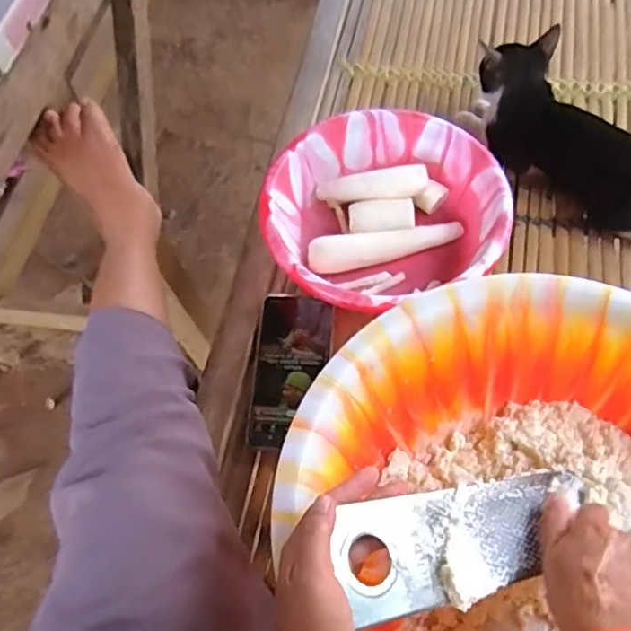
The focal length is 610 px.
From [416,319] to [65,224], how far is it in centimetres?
118.1

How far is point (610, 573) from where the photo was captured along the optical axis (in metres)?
0.38

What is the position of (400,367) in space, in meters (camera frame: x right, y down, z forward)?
(0.075, 0.046, 0.531)

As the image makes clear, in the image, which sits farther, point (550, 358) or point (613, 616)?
point (550, 358)

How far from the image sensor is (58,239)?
1.46m

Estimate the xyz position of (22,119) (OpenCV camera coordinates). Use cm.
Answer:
(-27.7, -18.5, 61.9)

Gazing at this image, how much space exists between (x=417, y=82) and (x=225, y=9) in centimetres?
115.4

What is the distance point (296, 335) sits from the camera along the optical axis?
65.4 centimetres

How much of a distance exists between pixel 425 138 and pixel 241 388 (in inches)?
13.93

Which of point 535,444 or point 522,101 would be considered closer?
point 535,444

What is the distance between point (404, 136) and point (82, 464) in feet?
1.59

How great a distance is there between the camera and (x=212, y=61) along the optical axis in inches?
67.05

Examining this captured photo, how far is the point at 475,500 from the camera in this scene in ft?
1.47

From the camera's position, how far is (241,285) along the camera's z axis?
2.262 ft

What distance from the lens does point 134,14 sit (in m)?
0.79

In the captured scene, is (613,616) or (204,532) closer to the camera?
(613,616)

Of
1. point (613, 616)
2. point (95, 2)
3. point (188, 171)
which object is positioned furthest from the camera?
point (188, 171)

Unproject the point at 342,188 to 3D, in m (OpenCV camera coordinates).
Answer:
(0.033, -0.147, 0.722)

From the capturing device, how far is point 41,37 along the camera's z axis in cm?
63.3

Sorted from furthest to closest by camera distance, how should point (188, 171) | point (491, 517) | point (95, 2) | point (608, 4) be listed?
point (188, 171), point (608, 4), point (95, 2), point (491, 517)

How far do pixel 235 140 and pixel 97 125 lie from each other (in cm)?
93.5

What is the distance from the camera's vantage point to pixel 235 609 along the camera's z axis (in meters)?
0.46

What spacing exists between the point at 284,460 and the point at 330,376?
0.08 m
